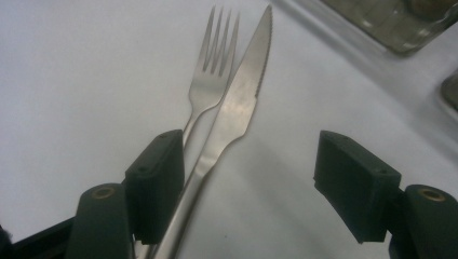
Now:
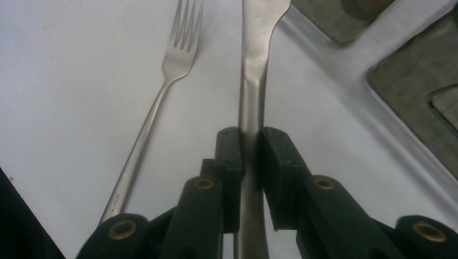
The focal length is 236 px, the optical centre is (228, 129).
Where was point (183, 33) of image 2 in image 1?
[210, 56]
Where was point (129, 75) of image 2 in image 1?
[152, 106]
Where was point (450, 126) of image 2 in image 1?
out of view
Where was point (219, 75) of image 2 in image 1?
[255, 100]
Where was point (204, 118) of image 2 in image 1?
[241, 152]
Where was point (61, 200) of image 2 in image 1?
out of view
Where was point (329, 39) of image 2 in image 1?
[385, 48]
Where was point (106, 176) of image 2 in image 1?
hidden
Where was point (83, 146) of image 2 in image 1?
hidden
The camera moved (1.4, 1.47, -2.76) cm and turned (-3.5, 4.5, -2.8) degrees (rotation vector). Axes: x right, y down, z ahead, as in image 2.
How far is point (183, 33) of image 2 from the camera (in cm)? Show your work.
Same point in image 1: (210, 56)
Lens distortion: small
With the camera's turn undone = (210, 56) rotated by (3.5, -4.5, 2.8) degrees = (195, 38)
Disparity in x = 195 - 183 = 12 px
Pixels from centre = 195 - 228 = -33 px
Depth = (focal length · move right - pixels from centre · move ahead) / disparity = (236 · 1.4 - (-33) · (-2.76)) / 12 = (330.4 - 91.08) / 12 = 239.32 / 12 = 19.9 cm
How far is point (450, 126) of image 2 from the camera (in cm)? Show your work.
Same point in image 1: out of view, so can't triangulate
Estimated depth ≈ 14.5 cm
